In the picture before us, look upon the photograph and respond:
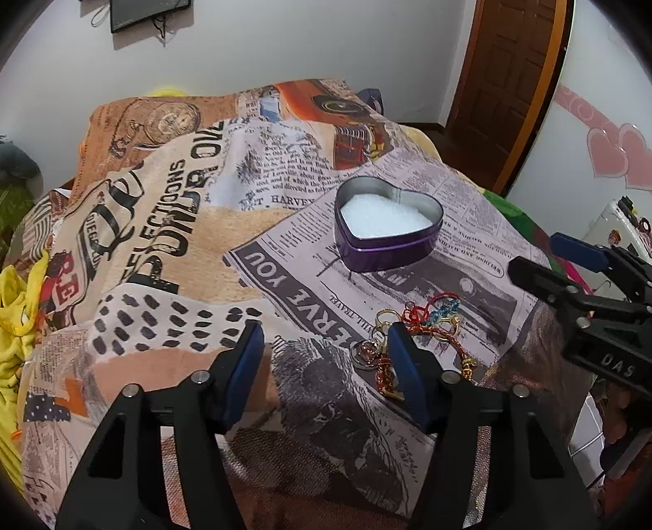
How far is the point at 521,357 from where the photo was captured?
0.138m

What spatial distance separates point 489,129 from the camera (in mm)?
1388

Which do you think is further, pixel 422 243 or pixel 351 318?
pixel 422 243

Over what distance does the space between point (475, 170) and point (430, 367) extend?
2.017 m

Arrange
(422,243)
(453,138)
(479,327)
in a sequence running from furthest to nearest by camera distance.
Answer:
(453,138) > (422,243) > (479,327)

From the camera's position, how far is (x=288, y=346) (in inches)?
5.66

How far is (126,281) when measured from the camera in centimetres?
13.2

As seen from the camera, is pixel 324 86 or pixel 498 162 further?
pixel 498 162

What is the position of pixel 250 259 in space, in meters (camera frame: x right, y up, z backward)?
(-0.062, 0.005, -0.205)

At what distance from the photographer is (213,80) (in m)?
0.933

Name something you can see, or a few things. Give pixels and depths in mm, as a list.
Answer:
- heart-shaped tin [387, 228]: 209 mm

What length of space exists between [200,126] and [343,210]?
399mm

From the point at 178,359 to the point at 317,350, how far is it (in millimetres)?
83

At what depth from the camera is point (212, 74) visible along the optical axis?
2.969 ft

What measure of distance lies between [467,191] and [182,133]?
1.694ft

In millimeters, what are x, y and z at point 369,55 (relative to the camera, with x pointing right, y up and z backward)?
(266, 1287, -1146)

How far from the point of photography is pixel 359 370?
145 millimetres

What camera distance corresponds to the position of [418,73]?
1361 mm
